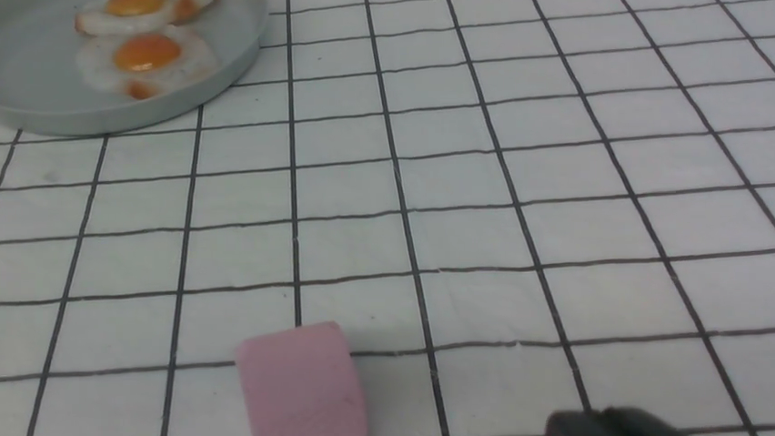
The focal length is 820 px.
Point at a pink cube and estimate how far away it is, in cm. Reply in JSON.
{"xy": [296, 369], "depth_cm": 25.7}
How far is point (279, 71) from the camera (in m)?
0.46
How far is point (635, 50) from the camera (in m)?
0.43
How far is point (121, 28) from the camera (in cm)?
49.1
